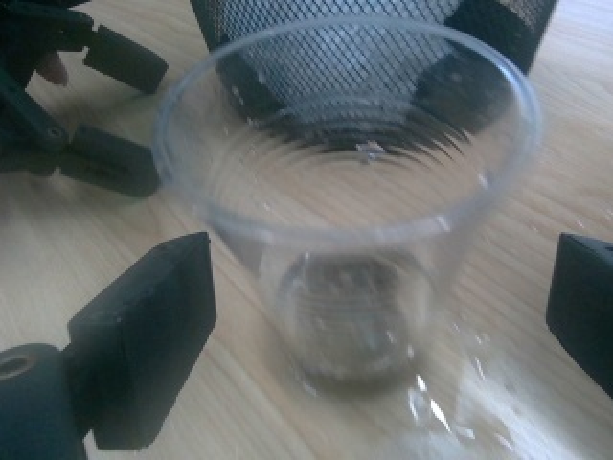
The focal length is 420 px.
Input: Can you tell me whether pixel (328,213) or pixel (83,121) is closer to the camera?
Output: pixel (328,213)
Input: quick q: pixel (35,273) under 400 mm from the cam?
Output: yes
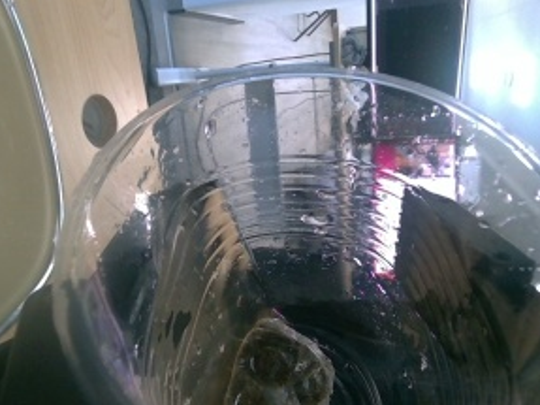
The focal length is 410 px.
Input: Can you tell me whether pixel (183,36) or pixel (17,108) is closer to the camera?
Output: pixel (17,108)
Input: quick q: pixel (83,142) under 160 mm from the cam?
Output: no
